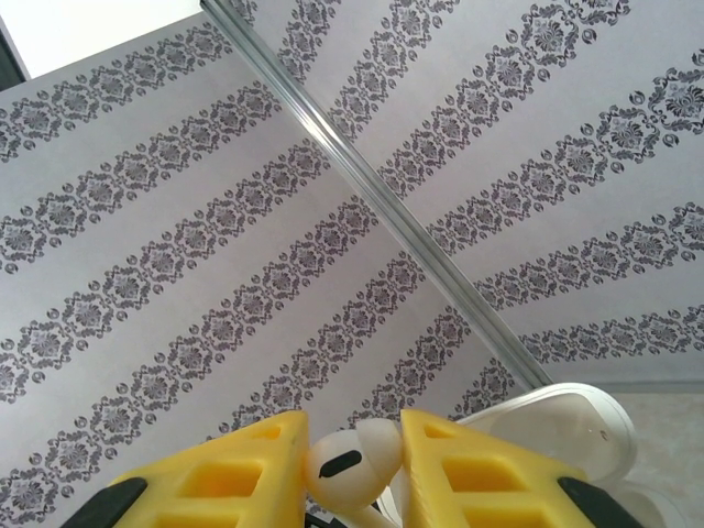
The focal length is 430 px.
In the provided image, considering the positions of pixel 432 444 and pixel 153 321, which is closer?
pixel 432 444

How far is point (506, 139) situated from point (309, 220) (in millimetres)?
341

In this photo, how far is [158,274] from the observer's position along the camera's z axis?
63.4 centimetres

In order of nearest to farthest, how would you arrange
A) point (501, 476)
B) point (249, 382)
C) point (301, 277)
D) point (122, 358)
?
point (501, 476) → point (122, 358) → point (249, 382) → point (301, 277)

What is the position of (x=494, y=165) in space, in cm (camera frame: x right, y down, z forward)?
(20.0, -14.5, 60.7)

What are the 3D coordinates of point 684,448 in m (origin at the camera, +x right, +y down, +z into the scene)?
(0.397, 0.214, 0.511)

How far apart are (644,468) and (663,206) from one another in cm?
31.9

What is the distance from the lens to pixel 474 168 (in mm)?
635

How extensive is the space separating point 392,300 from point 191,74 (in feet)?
1.701

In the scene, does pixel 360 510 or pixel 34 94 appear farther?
pixel 34 94

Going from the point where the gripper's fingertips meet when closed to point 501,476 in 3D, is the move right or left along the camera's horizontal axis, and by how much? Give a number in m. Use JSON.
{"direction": "right", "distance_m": 0.024}

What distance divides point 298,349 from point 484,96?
45.2 centimetres

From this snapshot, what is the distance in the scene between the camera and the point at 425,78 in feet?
1.955

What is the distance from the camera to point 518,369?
822 mm

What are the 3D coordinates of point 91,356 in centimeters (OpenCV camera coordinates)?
(-35.0, 11.9, 57.6)

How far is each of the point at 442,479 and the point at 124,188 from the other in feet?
2.283

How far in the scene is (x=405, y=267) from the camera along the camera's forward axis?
79.8 cm

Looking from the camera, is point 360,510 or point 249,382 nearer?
point 360,510

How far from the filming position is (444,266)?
80.6cm

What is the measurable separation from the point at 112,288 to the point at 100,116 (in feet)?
0.886

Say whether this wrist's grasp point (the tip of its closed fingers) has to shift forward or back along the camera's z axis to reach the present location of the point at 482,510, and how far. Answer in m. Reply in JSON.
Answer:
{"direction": "back", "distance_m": 0.036}

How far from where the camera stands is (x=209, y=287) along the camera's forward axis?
65.7 cm

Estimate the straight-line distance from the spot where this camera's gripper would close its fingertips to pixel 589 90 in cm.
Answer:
50.5

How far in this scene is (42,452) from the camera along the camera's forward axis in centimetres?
53.2

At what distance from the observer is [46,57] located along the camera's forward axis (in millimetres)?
968

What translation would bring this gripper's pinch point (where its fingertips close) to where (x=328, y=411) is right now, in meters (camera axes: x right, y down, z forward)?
(-0.038, 0.190, 0.587)

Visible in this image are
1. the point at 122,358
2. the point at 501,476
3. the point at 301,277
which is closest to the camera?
the point at 501,476
